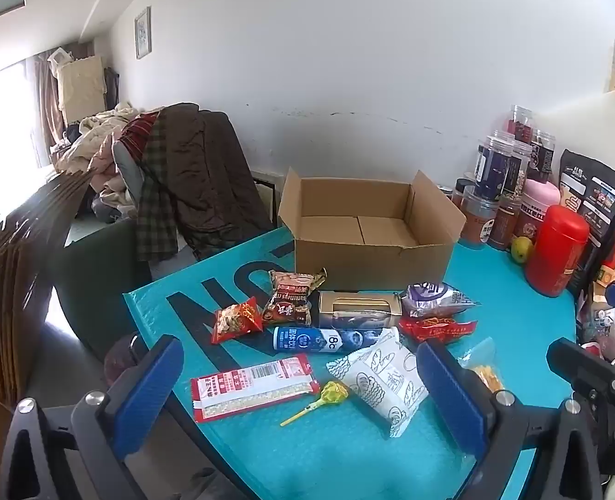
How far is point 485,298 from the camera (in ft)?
1.300

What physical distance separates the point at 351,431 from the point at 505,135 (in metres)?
0.591

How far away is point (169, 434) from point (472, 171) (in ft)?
4.235

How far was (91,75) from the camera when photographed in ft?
5.685

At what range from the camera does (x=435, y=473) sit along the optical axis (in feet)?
0.620

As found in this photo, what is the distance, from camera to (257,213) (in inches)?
41.42

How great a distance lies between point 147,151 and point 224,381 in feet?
2.428

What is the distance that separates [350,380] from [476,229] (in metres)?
0.414

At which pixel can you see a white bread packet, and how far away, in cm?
(384,379), 24.7 cm

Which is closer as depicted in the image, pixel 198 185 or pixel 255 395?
pixel 255 395

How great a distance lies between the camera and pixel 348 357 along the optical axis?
10.78 inches

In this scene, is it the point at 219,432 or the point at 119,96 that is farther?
the point at 119,96

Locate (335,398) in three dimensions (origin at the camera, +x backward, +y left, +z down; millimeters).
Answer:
(-255, -29, 148)

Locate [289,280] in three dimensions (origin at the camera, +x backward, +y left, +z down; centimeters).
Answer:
(-36.6, 2.4, 4.0)

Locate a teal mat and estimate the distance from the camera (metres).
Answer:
(345, 460), 0.212 metres

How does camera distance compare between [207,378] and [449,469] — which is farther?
[207,378]

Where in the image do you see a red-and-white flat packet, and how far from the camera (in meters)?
(252, 386), 0.273 meters

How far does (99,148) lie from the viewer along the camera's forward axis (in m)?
1.349

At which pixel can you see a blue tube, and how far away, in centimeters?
(322, 340), 31.0 centimeters

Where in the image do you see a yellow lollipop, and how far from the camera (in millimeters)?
(331,393), 258 millimeters

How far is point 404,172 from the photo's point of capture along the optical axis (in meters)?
0.768

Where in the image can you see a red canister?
(557,252)

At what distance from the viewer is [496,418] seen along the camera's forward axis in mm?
57
